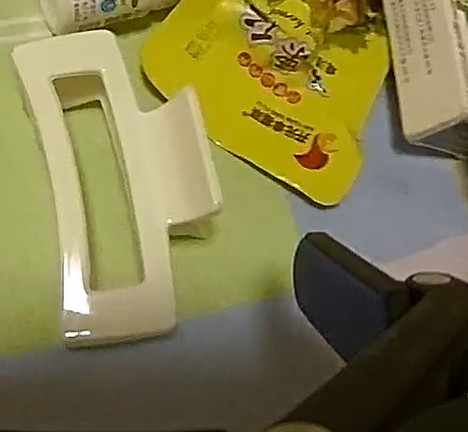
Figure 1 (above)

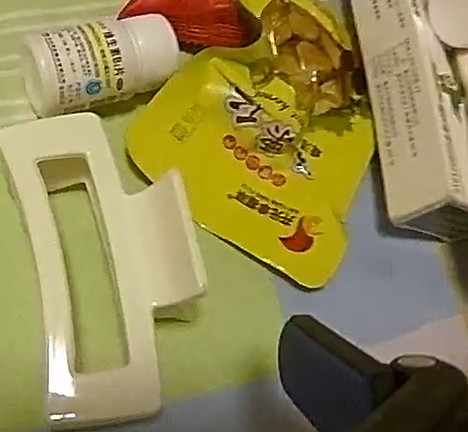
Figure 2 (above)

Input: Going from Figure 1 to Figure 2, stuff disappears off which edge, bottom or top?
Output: bottom
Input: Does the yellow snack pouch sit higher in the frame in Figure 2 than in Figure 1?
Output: no
